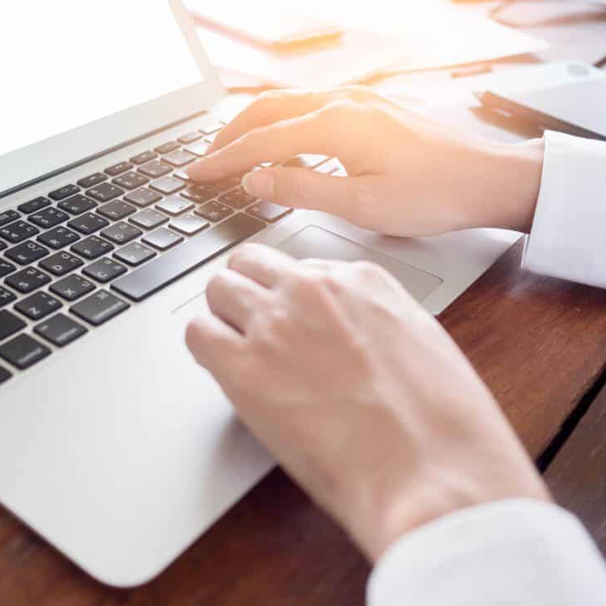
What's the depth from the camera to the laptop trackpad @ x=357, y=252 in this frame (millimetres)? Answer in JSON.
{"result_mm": 477}
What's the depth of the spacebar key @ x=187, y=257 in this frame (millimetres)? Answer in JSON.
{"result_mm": 463}
